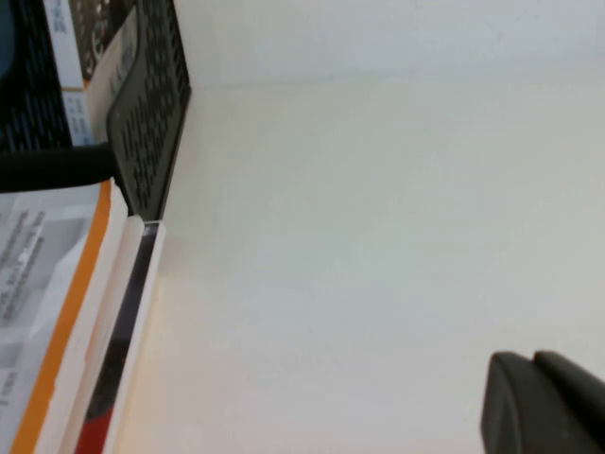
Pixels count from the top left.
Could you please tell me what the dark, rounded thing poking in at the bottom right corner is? It appears to be the tip of the robot's own black gripper.
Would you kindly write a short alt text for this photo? A mostly bare white surface with a black mesh holder and a stack of books or papers along the left side.
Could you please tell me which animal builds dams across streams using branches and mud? The beaver
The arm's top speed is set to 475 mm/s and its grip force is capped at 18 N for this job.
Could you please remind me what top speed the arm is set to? The arm's top speed is set to 475 mm/s.
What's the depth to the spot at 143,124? 39.5 cm
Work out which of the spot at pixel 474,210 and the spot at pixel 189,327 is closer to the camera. The spot at pixel 189,327
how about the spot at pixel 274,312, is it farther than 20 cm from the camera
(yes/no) Yes
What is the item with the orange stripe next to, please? A black mesh holder
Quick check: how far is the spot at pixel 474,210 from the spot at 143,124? 23.9 cm
